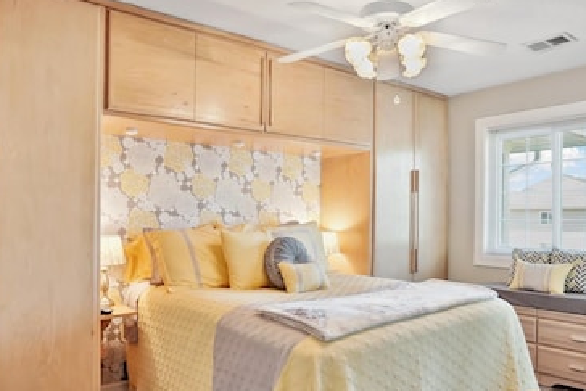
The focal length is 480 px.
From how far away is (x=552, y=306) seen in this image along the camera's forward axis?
135 inches

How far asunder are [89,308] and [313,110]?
2.08m

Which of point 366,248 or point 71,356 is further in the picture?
point 366,248

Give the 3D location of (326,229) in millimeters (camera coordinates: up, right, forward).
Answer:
(-317, 308, 4322)

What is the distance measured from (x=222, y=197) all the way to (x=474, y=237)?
242 cm

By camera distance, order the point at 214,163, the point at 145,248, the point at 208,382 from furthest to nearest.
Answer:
the point at 214,163
the point at 145,248
the point at 208,382

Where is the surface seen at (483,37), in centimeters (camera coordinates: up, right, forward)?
(104, 128, 322)

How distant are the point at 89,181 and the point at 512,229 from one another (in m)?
3.57

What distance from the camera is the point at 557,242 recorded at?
3.99m

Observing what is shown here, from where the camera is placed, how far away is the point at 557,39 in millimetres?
3227

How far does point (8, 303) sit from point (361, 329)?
1.77m

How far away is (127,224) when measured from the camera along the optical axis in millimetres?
3339

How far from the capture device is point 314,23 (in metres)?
3.08

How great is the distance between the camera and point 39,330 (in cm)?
250

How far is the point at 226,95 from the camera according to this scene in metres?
3.26

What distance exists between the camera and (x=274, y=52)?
3506mm

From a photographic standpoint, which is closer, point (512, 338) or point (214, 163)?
point (512, 338)

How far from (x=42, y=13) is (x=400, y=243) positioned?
3070 mm

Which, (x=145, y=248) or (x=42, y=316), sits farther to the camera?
(x=145, y=248)

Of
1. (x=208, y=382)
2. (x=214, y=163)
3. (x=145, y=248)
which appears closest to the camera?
(x=208, y=382)

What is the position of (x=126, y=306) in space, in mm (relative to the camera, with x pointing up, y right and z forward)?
(-719, -1059, 3077)

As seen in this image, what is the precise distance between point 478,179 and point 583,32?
5.34 ft

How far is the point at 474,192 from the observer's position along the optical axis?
14.8 ft
